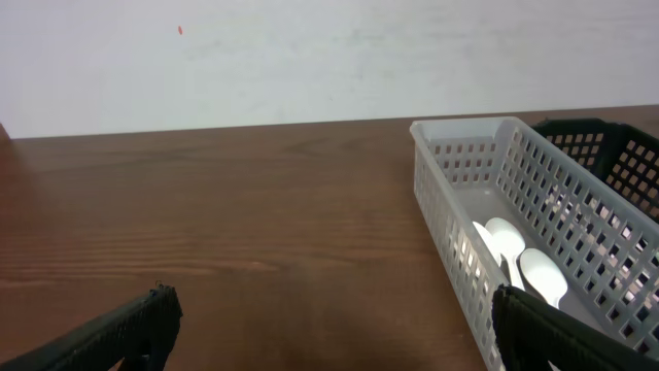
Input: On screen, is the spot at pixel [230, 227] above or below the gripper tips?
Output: above
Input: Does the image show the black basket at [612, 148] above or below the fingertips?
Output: above
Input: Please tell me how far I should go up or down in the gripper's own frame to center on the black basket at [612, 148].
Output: down: 56 mm
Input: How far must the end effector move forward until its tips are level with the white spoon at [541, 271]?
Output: approx. 160 mm
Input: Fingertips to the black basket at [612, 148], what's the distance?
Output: approx. 433 mm
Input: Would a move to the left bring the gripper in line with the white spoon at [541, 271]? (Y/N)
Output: N
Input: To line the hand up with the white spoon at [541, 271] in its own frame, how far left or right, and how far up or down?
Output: right: 186 mm; down: 125 mm
